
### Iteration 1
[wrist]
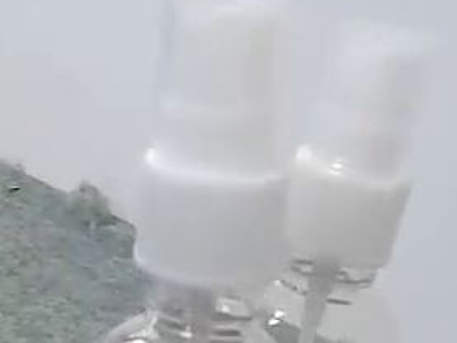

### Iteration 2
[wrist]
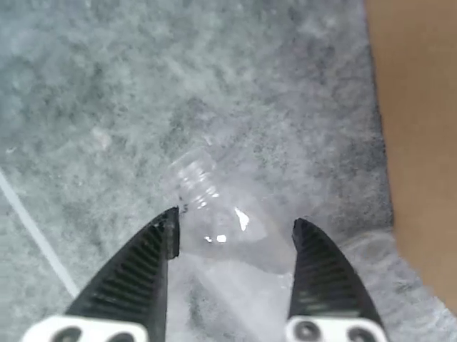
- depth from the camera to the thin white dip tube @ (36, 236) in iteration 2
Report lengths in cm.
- Approximately 14.5 centimeters.

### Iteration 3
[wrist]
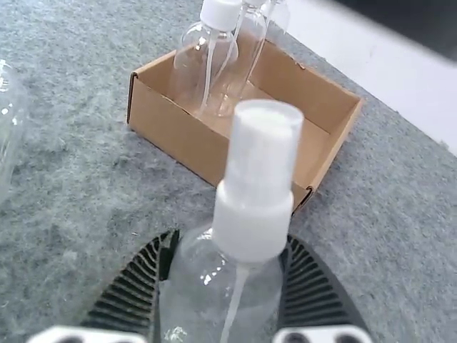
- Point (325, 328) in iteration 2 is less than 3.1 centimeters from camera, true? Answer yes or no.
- No
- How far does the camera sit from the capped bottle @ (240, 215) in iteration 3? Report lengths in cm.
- Looks like 9.9 centimeters.
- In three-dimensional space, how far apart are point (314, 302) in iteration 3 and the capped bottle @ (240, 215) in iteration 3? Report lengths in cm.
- Around 3.2 centimeters, point to point.
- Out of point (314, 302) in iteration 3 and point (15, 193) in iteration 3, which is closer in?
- Point (314, 302) in iteration 3 is closest.
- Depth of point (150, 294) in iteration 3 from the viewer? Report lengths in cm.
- The camera is 9.8 centimeters from point (150, 294) in iteration 3.
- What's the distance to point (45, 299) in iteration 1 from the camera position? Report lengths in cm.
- Depth: 30.4 centimeters.
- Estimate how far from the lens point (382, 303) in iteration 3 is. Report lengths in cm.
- Its depth is about 22.5 centimeters.
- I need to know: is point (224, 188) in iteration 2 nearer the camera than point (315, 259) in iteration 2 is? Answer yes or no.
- No
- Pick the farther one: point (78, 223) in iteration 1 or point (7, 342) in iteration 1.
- Point (78, 223) in iteration 1 is more distant.
